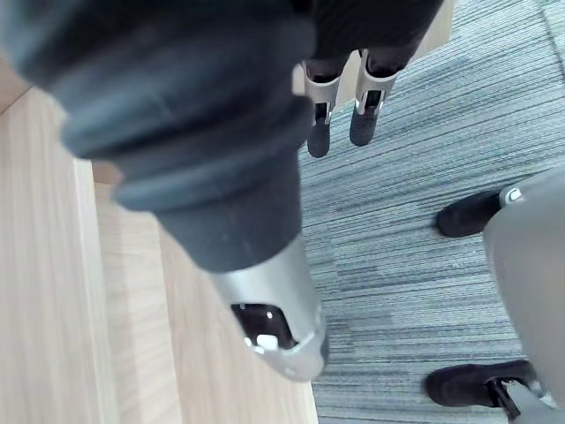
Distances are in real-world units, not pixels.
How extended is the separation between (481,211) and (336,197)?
268 millimetres

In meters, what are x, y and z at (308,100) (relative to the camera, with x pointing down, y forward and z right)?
(-0.028, 0.062, 0.008)

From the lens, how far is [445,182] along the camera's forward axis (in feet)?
1.723

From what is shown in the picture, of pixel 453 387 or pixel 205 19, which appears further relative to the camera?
pixel 453 387

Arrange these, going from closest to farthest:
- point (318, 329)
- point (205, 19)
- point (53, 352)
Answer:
point (205, 19) → point (318, 329) → point (53, 352)

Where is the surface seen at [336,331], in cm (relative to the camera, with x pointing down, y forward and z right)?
(24.9, 60.7, 14.1)

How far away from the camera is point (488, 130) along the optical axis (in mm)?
498

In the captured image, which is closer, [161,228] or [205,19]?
[205,19]

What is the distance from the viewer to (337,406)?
0.600m

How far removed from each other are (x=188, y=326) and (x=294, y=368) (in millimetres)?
689

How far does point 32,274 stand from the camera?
28.9 cm

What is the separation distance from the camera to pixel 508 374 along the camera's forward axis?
0.452 meters

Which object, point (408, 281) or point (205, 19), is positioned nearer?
point (205, 19)

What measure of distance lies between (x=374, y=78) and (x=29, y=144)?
0.369 m

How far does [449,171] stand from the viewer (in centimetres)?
52.3

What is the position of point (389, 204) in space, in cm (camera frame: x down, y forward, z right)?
(-3.7, 56.7, 24.4)

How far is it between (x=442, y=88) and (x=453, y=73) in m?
0.033

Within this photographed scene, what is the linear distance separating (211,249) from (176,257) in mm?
705

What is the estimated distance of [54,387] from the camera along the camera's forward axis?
0.266 metres

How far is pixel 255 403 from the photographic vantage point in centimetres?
60.6

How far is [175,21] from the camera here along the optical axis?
42mm

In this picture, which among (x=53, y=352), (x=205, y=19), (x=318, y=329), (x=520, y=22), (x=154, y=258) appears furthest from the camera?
(x=154, y=258)

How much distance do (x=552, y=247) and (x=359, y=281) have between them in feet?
1.366
